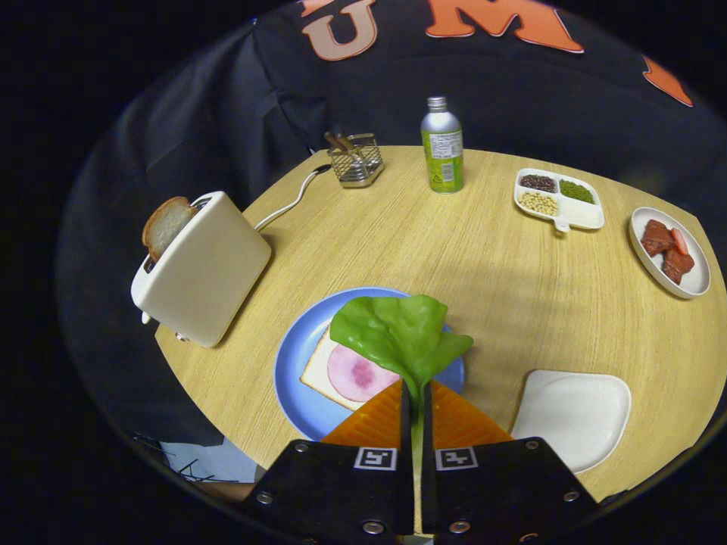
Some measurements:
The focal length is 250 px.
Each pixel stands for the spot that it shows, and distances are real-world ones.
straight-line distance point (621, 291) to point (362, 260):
37.0 centimeters.
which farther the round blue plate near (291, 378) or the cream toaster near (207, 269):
The cream toaster.
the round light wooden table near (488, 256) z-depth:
29.3 centimeters.
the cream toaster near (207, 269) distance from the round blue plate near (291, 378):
20.8 centimeters.
